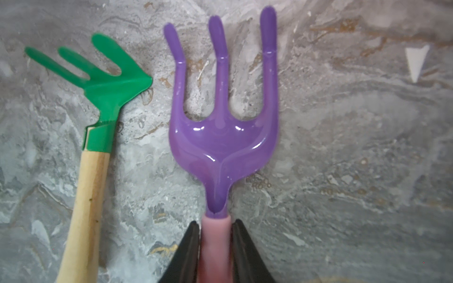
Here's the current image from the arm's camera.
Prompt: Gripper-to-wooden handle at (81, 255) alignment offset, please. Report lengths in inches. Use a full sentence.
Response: Relative to where the gripper currently aims, the wooden handle at (81, 255) lies 4 inches left and 1 inch down.

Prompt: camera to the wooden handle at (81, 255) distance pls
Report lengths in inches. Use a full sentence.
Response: From where the picture was taken, the wooden handle at (81, 255) is about 4 inches away.

